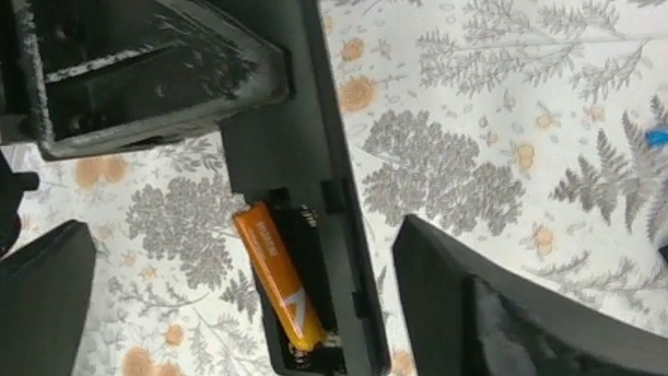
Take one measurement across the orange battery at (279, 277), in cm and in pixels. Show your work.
Physical size ≈ 4.2 cm
Endpoints: (248, 210), (311, 348)
Apparent size = sqrt((311 - 248)^2 + (348 - 210)^2) = 152 px
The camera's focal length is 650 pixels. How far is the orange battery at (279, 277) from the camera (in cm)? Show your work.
Distance = focal length * physical size / apparent size = 650 * 4.2 / 152 = 18.0 cm
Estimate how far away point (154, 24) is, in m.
0.190
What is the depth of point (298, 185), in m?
0.175
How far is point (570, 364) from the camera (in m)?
0.070
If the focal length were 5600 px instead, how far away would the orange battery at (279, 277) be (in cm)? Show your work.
Distance = focal length * physical size / apparent size = 5600 * 4.2 / 152 = 154.7 cm
